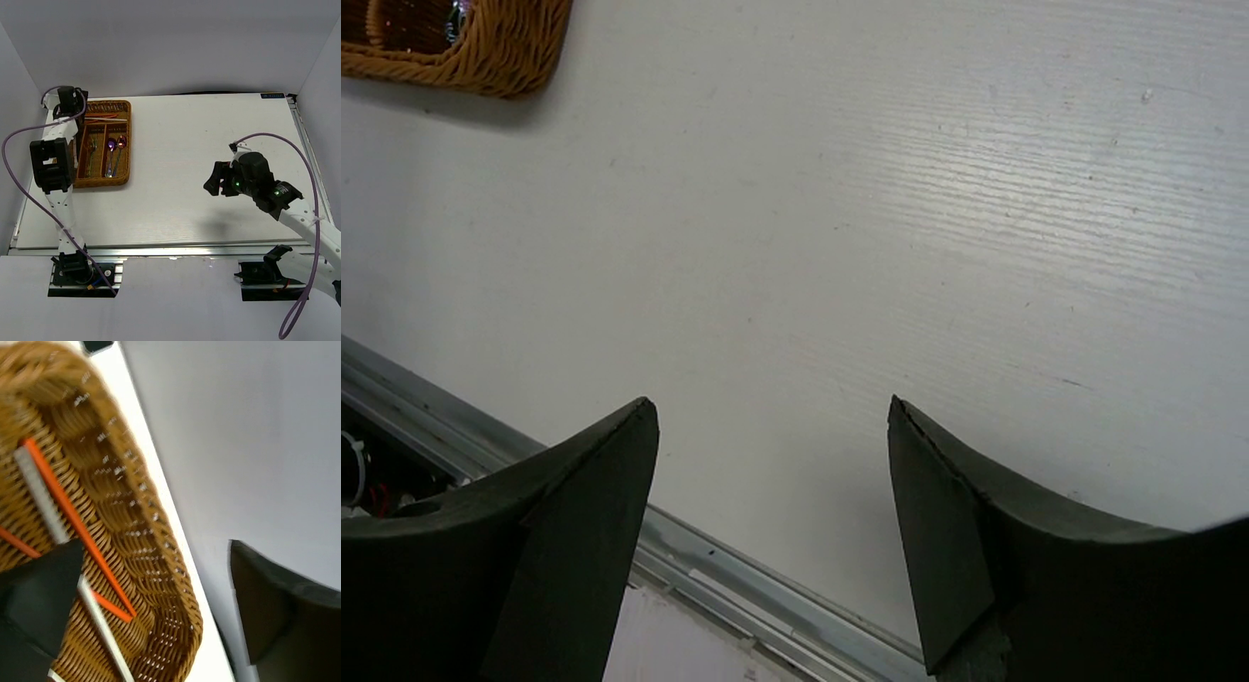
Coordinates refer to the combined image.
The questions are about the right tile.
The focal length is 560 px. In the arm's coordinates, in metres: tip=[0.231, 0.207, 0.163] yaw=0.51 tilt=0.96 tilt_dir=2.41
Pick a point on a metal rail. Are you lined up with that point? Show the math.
Metal rail: pixel (696, 560)
Going straight down, the gripper lands at: (906, 384)
Gap right in the picture: about -0.132 m
Gap up in the picture: about -0.115 m
Picture right, in the arm's axes = (cos(yaw), sin(yaw)) = (cos(0.51), sin(0.51)) = (0.873, 0.488)
Picture up, in the arm's axes = (-sin(yaw), cos(yaw)) = (-0.488, 0.873)
Move = gap right * picture right + gap up * picture up = -0.132 * (0.873, 0.488) + (-0.115) * (-0.488, 0.873) = (-0.059, -0.165) m
Target = tip + move = (0.231, 0.207) + (-0.059, -0.165) = (0.172, 0.042) m
Distance to move = sqrt((-0.059)^2 + (-0.165)^2) = 0.175 m
Lined up (within 0.02 m)? 0.175 >= 0.02, so no
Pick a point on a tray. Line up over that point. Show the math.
Tray: pixel (483, 57)
Going straight down, the gripper lands at: (906, 384)
Gap right in the picture: about -0.241 m
Gap up in the picture: about 0.190 m
Picture right, in the arm's axes = (cos(yaw), sin(yaw)) = (cos(0.51), sin(0.51)) = (0.873, 0.488)
Picture up, in the arm's axes = (-sin(yaw), cos(yaw)) = (-0.488, 0.873)
Move = gap right * picture right + gap up * picture up = -0.241 * (0.873, 0.488) + 0.190 * (-0.488, 0.873) = (-0.303, 0.048) m
Target = tip + move = (0.231, 0.207) + (-0.303, 0.048) = (-0.072, 0.255) m
Distance to move = sqrt((-0.303)^2 + 0.048^2) = 0.307 m
Lined up already (within 0.02 m)? 0.307 >= 0.02, so no
